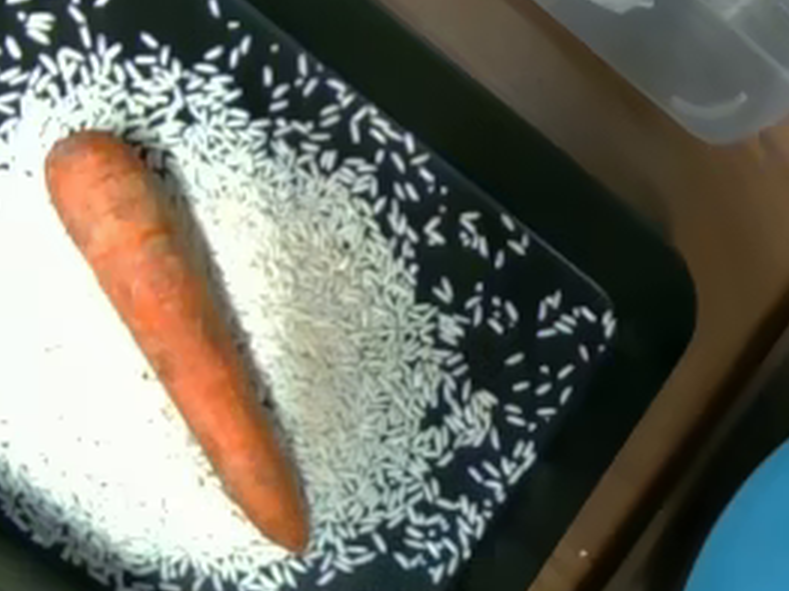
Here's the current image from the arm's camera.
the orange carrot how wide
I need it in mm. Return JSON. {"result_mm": 24}
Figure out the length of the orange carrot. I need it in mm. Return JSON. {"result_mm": 128}
